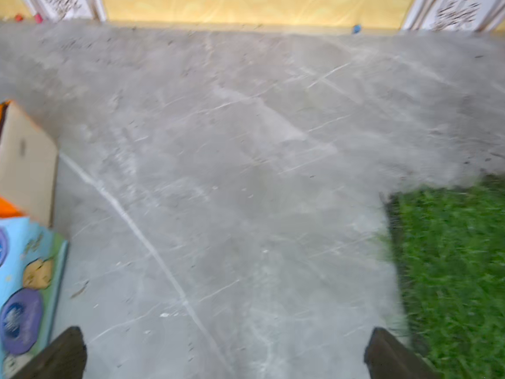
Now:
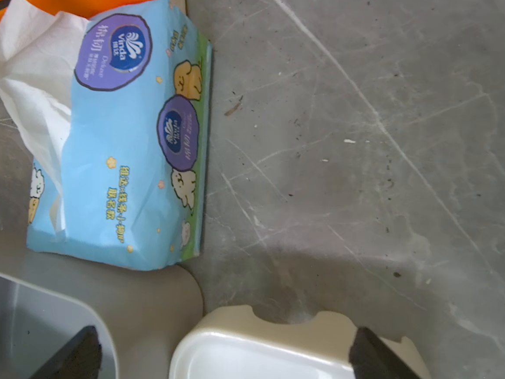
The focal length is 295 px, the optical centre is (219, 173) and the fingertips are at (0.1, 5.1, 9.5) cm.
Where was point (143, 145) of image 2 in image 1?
out of view
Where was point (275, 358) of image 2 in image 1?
out of view
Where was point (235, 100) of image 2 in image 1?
[81, 285]
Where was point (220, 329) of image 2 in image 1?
out of view
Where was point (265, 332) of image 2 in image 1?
out of view
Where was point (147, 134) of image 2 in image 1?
out of view
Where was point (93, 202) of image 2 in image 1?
out of view
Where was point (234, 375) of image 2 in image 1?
out of view
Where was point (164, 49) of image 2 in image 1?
[18, 253]
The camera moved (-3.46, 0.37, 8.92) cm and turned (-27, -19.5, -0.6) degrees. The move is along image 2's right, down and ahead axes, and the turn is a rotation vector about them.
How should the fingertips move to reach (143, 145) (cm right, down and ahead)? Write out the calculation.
In image 1: out of view, so can't triangulate
Depth by eye ≈ 15.5 cm
Right of the camera = (x - centre x) * depth / focal length = (143 - 219) * 15.5 / 295 = -4.0 cm
Down from the camera = (y - centre y) * depth / focal length = (145 - 173) * 15.5 / 295 = -1.5 cm
Offset = (right, down, depth) - fingertips = (-4.0, -1.5, 15.5) - (0.1, 5.1, 9.5) = (-4.1, -6.6, 6.0) cm
Between the fingers? no
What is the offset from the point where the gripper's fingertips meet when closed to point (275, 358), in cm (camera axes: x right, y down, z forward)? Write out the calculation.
In image 1: out of view, so can't triangulate
Depth by eye ≈ 13.9 cm
Right of the camera ≈ 2.6 cm
Down from the camera ≈ 8.2 cm
Offset = (right, down, depth) - fingertips = (2.6, 8.2, 13.9) - (0.1, 5.1, 9.5) = (2.5, 3.1, 4.4) cm
Between the fingers? no
